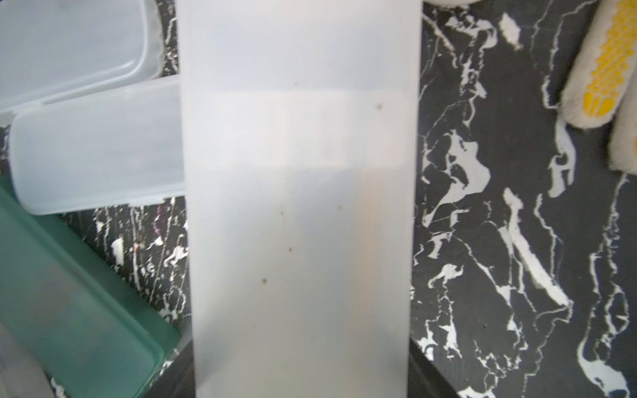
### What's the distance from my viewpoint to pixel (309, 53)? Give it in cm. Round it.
7 centimetres

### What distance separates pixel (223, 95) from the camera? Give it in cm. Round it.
7 centimetres

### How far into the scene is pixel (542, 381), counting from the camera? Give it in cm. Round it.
15 centimetres

